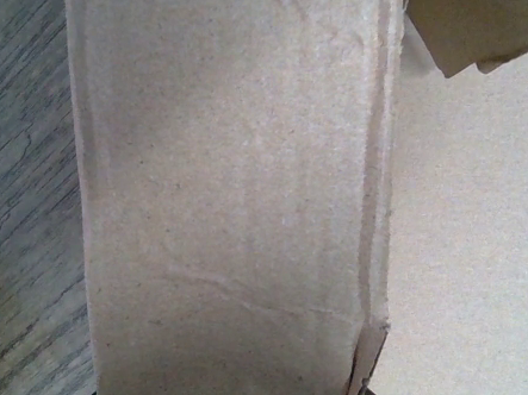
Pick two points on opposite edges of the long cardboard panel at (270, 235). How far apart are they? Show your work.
Real span ≈ 4.6 cm
Opposite edges: (84, 235), (387, 235)
Apparent span = 387 − 84 = 303 px
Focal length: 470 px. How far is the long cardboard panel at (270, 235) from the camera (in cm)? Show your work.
Depth = focal length × real span / apparent span = 470 × 4.6 / 303 = 7.1 cm
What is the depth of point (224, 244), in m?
0.071
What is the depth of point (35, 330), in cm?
17.4
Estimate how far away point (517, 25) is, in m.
0.082
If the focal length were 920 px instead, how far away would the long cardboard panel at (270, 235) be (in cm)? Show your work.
Depth = focal length × real span / apparent span = 920 × 4.6 / 303 = 14.0 cm
